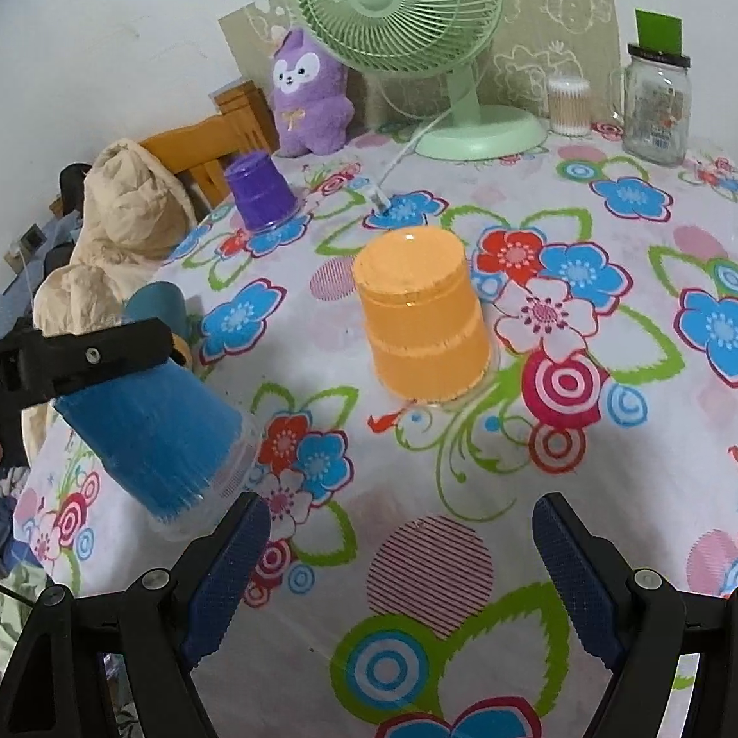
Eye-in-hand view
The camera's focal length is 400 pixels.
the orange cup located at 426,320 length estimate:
9.2 centimeters
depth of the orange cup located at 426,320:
17.1 centimeters
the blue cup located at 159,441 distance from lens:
13.0 centimeters
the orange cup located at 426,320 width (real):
5.7 centimeters
